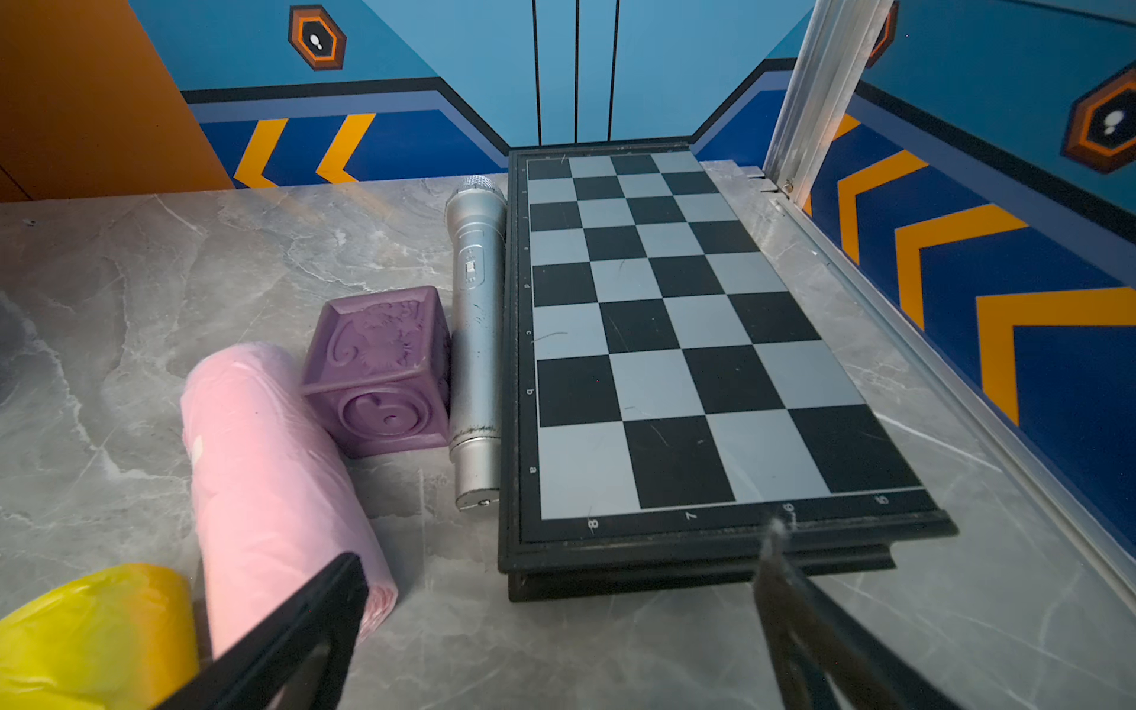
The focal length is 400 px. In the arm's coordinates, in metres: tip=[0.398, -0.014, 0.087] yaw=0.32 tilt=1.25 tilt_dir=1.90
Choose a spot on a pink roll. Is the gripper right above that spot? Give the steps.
Pink roll: at (278, 509)
Where the gripper would land: (563, 646)
Offset right in the picture ≈ -0.099 m
Offset up in the picture ≈ 0.029 m
Picture right, in the arm's axes = (cos(yaw), sin(yaw)) = (cos(0.32), sin(0.32)) = (0.949, 0.315)
Picture up, in the arm's axes = (-sin(yaw), cos(yaw)) = (-0.315, 0.949)
Move = offset right × picture right + offset up × picture up = -0.099 × (0.949, 0.315) + 0.029 × (-0.315, 0.949) = (-0.103, -0.004) m
Goal = tip + move = (0.398, -0.014) + (-0.103, -0.004) = (0.295, -0.018) m
Length of the move = √((-0.103)² + (-0.004)²) = 0.103 m
Lined up (within 0.02 m)? 0.103 ≥ 0.02, so no
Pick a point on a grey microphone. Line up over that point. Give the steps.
Grey microphone: at (475, 205)
Where the gripper would land: (563, 646)
Offset right in the picture ≈ -0.062 m
Offset up in the picture ≈ 0.231 m
Picture right, in the arm's axes = (cos(yaw), sin(yaw)) = (cos(0.32), sin(0.32)) = (0.949, 0.315)
Picture up, in the arm's axes = (-sin(yaw), cos(yaw)) = (-0.315, 0.949)
Move = offset right × picture right + offset up × picture up = -0.062 × (0.949, 0.315) + 0.231 × (-0.315, 0.949) = (-0.132, 0.200) m
Goal = tip + move = (0.398, -0.014) + (-0.132, 0.200) = (0.266, 0.186) m
Length of the move = √((-0.132)² + 0.200²) = 0.240 m
Lined up before moving (within 0.02 m)? 0.240 ≥ 0.02, so no
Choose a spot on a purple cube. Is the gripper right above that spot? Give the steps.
Purple cube: at (376, 368)
Where the gripper would land: (563, 646)
Offset right in the picture ≈ -0.081 m
Offset up in the picture ≈ 0.084 m
Picture right, in the arm's axes = (cos(yaw), sin(yaw)) = (cos(0.32), sin(0.32)) = (0.949, 0.315)
Picture up, in the arm's axes = (-sin(yaw), cos(yaw)) = (-0.315, 0.949)
Move = offset right × picture right + offset up × picture up = -0.081 × (0.949, 0.315) + 0.084 × (-0.315, 0.949) = (-0.103, 0.054) m
Goal = tip + move = (0.398, -0.014) + (-0.103, 0.054) = (0.295, 0.040) m
Length of the move = √((-0.103)² + 0.054²) = 0.116 m
Lined up (within 0.02 m)? 0.116 ≥ 0.02, so no
